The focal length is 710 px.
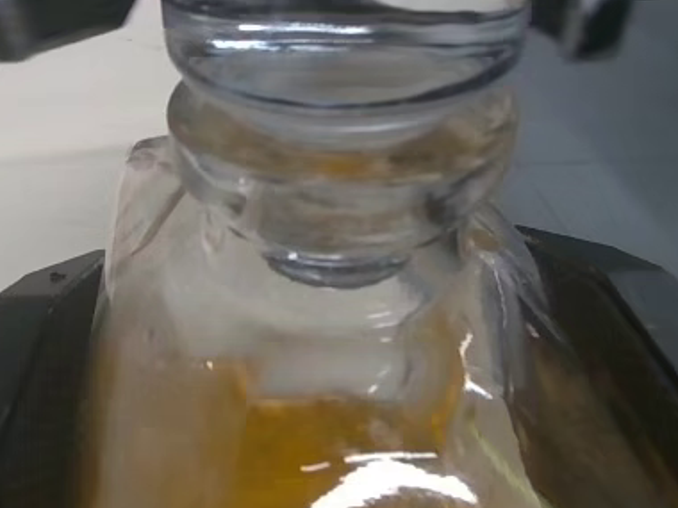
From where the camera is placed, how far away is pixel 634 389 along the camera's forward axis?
0.07m

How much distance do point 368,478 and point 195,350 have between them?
0.02 m

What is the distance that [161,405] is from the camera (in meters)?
0.07

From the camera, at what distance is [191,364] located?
7.3 cm

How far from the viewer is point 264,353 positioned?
74 mm

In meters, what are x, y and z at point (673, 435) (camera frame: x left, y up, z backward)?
(-0.029, -0.016, -0.068)

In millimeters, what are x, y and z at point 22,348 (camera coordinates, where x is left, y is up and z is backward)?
(31, -9, -66)

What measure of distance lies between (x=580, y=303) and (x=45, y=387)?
5.6cm

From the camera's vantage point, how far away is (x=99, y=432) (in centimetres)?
7.0

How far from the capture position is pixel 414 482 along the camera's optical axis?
0.230 feet

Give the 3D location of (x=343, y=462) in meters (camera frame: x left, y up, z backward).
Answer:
(0.000, -0.020, -0.071)

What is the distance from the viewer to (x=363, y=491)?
0.229ft

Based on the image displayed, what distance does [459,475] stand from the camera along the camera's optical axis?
0.07 metres

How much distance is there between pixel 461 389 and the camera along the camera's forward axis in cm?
7.4

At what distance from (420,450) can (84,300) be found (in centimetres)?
4.0
